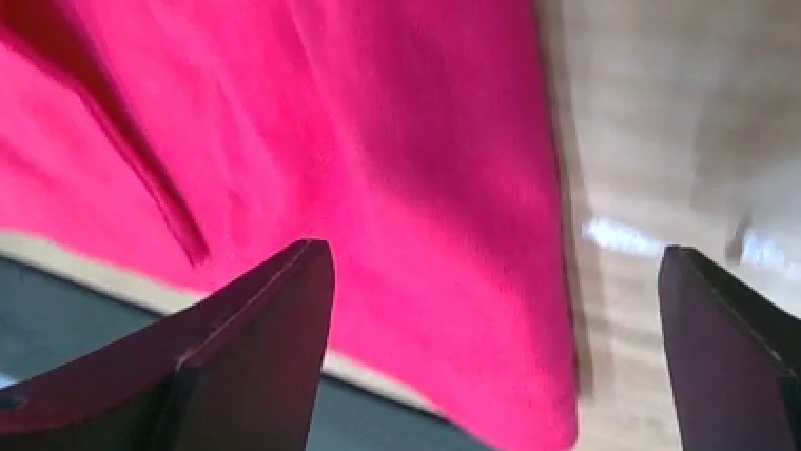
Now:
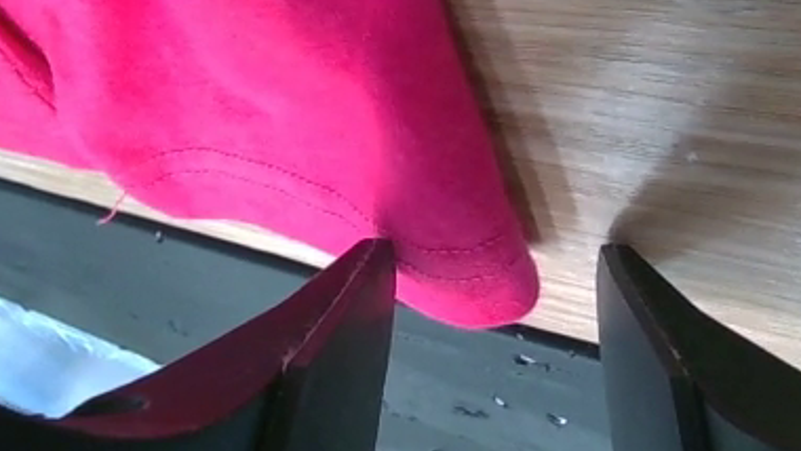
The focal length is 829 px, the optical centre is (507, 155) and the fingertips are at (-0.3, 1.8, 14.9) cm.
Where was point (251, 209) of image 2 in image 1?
[346, 344]
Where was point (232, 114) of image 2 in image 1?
[360, 280]
